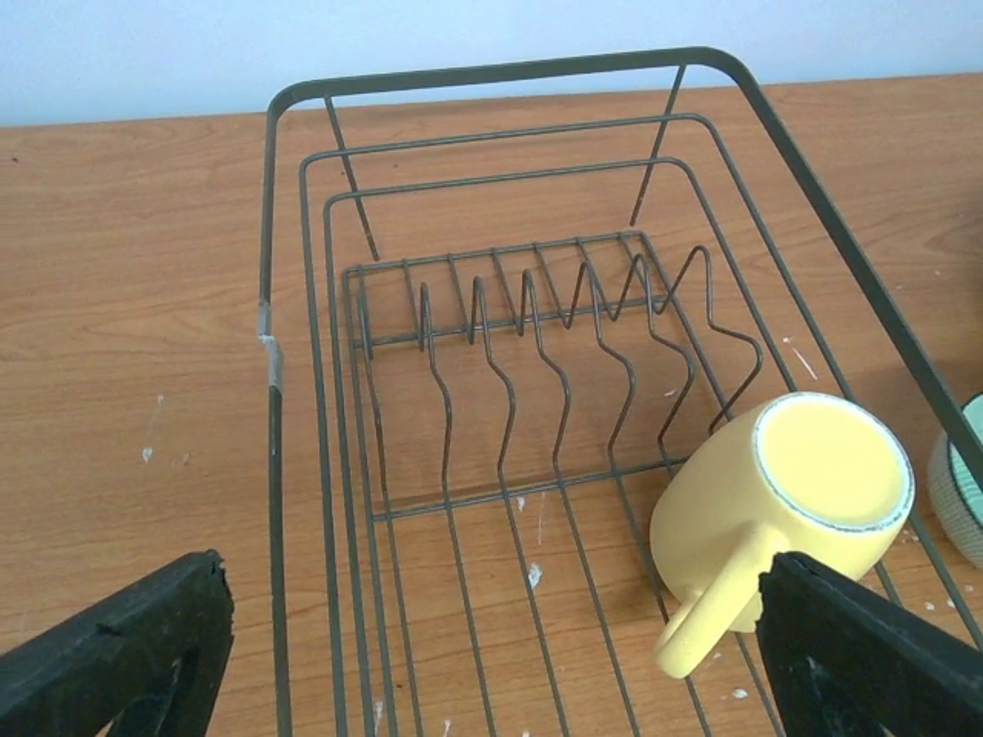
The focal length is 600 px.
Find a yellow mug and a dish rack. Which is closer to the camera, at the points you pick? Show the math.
Yellow mug: pixel (807, 475), depth ≈ 20.8 cm
Dish rack: pixel (513, 390), depth ≈ 35.7 cm
Comparison: 20.8 < 35.7
Answer: yellow mug
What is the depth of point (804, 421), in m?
0.22
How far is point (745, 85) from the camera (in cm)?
31.1
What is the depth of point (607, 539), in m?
0.31
